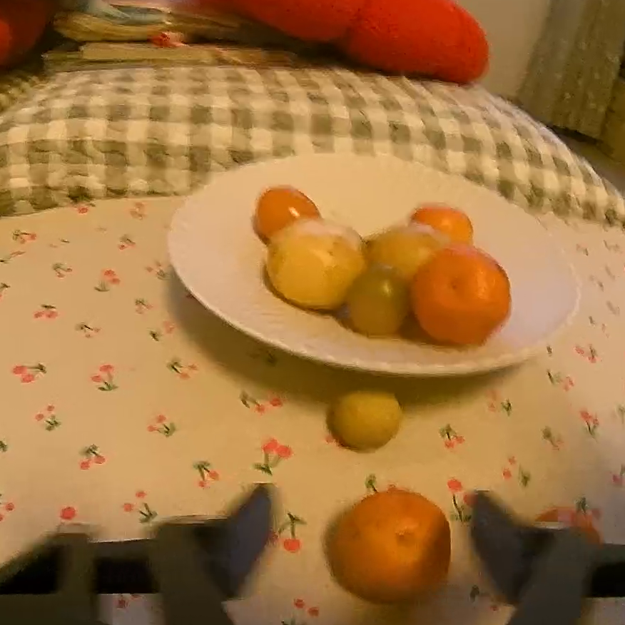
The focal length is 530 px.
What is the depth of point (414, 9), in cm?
41.6
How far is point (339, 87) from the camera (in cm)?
40.0
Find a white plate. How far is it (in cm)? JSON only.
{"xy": [217, 252], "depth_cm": 25.0}
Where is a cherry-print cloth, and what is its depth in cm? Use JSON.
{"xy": [43, 378], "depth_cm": 21.4}
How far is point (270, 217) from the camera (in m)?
0.271
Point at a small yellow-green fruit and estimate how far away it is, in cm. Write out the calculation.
Position in the image: (364, 417)
Edge pixels: (329, 420), (400, 420)
Span in pixels = 400 - 329 = 71 px
True span: about 2.8 cm
Depth = focal length * true span / span in pixels = 530 * 2.8 / 71 = 20.9 cm
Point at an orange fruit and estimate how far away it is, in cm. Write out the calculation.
Position in the image: (459, 295)
Edge pixels: (424, 332), (495, 261)
Span in pixels = sqrt((495 - 424)^2 + (332 - 261)^2) = 100 px
True span: about 4.2 cm
Depth = focal length * true span / span in pixels = 530 * 4.2 / 100 = 22.3 cm
